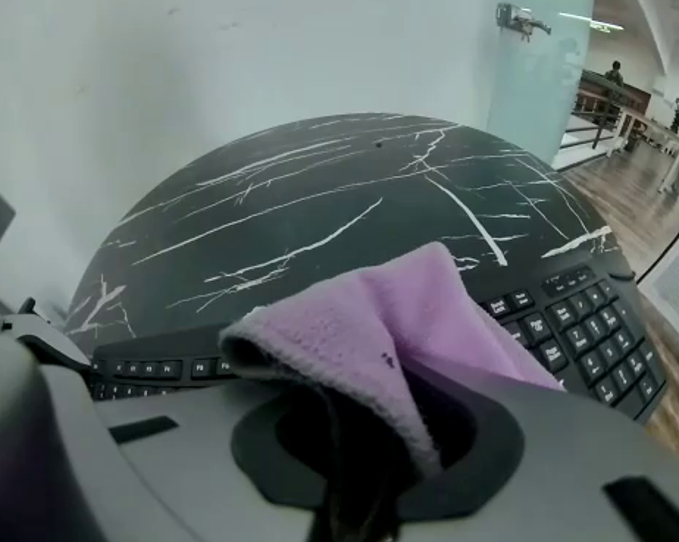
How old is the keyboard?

Can't tell from the photo.

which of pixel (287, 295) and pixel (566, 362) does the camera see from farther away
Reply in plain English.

The farther one is pixel (287, 295).

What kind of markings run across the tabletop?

White, marble-like veins on black

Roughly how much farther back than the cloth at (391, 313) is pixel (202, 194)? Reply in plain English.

Close to 8.9 inches.

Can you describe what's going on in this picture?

A gripper seen up close is at a dark marble-patterned table, with a pinkish-purple cloth at its opening. A black keyboard lies behind the cloth, partly hidden by it. Beyond the table are a pale wall, a frosted glass panel and a room with a wood-look floor.

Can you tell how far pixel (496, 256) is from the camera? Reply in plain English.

Close to 6.5 inches.

